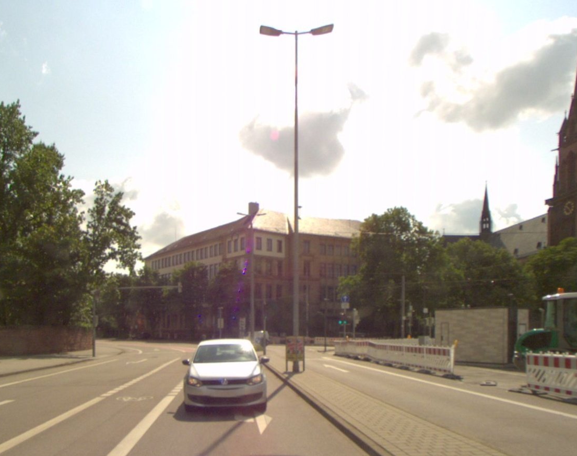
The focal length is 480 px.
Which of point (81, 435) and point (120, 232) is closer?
point (81, 435)

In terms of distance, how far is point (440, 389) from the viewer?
46.0 feet

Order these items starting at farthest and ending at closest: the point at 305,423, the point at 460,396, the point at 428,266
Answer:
the point at 428,266 > the point at 460,396 > the point at 305,423

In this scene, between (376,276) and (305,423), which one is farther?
(376,276)

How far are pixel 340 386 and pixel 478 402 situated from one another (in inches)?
136

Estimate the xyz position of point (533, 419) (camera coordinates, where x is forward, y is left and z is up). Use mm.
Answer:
(9161, -4670, -3679)

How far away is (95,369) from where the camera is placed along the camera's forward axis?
71.7ft

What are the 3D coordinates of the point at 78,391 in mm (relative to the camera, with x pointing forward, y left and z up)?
(13344, 6505, -4908)

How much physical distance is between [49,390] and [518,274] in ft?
241

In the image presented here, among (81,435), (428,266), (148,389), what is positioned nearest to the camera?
(81,435)

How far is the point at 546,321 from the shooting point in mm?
14957

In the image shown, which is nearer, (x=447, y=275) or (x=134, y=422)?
(x=134, y=422)

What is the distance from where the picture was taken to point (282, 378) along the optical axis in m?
15.1

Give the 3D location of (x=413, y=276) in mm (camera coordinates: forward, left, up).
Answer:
(72158, -17756, -7342)

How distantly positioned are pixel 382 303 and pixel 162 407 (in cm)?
6356

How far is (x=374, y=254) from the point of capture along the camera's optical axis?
7408cm

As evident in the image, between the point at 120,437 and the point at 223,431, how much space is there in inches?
67.9

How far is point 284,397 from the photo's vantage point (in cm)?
1160

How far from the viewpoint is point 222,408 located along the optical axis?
8224 millimetres

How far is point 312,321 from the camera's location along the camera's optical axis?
239 feet

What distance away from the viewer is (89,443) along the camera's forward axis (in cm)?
660

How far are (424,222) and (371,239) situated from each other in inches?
306

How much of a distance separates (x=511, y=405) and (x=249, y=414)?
6385 mm
